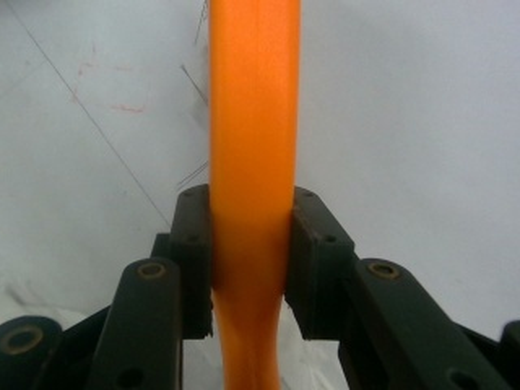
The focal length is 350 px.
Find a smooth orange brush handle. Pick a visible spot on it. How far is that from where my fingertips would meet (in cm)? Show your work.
Where the fingertips would meet: at (241, 215), depth ≈ 11.2 cm
Smooth orange brush handle: at (254, 25), depth ≈ 8.1 cm
Ahead = object depth - fingertip depth = 8.1 - 11.2 = -3.1 cm
Right of the fingertips ≈ 0.0 cm
Down from the fingertips ≈ -4.5 cm
Distance = sqrt(ahead^2 + right^2 + down^2) = sqrt((-3.1)^2 + 0.0^2 + (-4.5)^2) = 5.5 cm
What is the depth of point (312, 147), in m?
0.168
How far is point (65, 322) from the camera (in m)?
0.170
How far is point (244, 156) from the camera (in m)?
0.087
